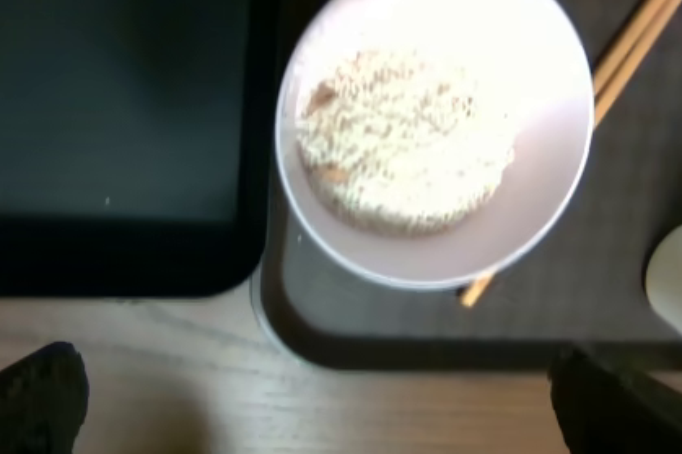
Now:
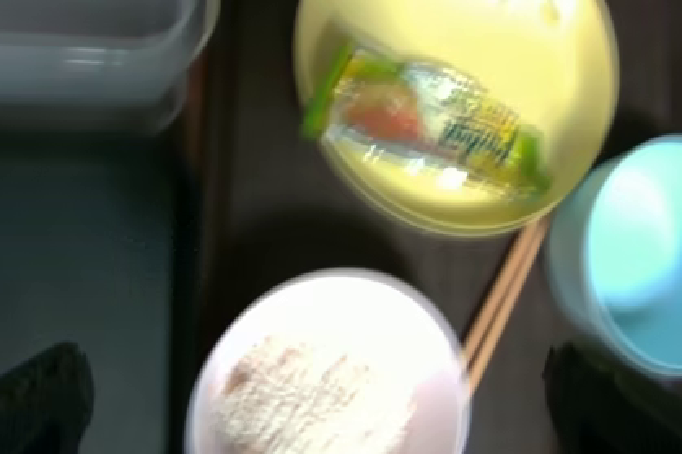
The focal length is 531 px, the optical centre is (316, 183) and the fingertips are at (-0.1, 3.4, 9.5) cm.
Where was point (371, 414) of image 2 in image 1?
[469, 151]
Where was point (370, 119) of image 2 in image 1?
out of view
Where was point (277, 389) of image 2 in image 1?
[367, 111]
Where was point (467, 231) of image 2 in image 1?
out of view
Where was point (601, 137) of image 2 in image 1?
out of view
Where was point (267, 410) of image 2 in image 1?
[355, 132]
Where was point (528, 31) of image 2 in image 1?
out of view
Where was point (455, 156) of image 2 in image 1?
out of view
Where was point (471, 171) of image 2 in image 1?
out of view
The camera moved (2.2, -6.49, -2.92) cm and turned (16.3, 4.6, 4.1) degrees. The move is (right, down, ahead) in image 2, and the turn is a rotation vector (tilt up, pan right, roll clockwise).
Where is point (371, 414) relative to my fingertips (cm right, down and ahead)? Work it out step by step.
Match in image 1: (469, 151)
Lens distortion: small
With the camera's turn undone = (469, 151) rotated by (-16.3, -4.6, -4.1) degrees = (429, 294)
Disparity in y = 294 − 414 = -120 px
Pixels from centre = 294 − 183 = 111 px
Depth = (focal length × move down − pixels from centre × move ahead) ÷ disparity = (531 × (-6.49) − 111 × (-2.92)) ÷ (-120) = (-3446.19 − (-324.12)) ÷ (-120) = -3122.07 ÷ (-120) = 26.0 cm
Right of the camera = (x − centre x) × depth ÷ focal length = (371 − 316) × 26.0 ÷ 531 = 2.7 cm
Down from the camera = (y − centre y) × depth ÷ focal length = (414 − 183) × 26.0 ÷ 531 = 11.3 cm
From the fingertips = (right, down, depth) − fingertips = (2.7, 11.3, 26.0) − (-0.1, 3.4, 9.5) = (2.8, 7.9, 16.5) cm
If I closed now, would that point be between the fingertips? no
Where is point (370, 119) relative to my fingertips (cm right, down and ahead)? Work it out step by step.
Match in image 1: out of view, so can't triangulate
Depth by eye ≈ 26.1 cm
Right of the camera = (x − centre x) × depth ÷ focal length = (370 − 316) × 26.1 ÷ 531 = 2.7 cm
Down from the camera = (y − centre y) × depth ÷ focal length = (119 − 183) × 26.1 ÷ 531 = -3.1 cm
From the fingertips = (right, down, depth) − fingertips = (2.7, -3.1, 26.1) − (-0.1, 3.4, 9.5) = (2.8, -6.5, 16.6) cm
If I closed now, would that point be between the fingertips? no
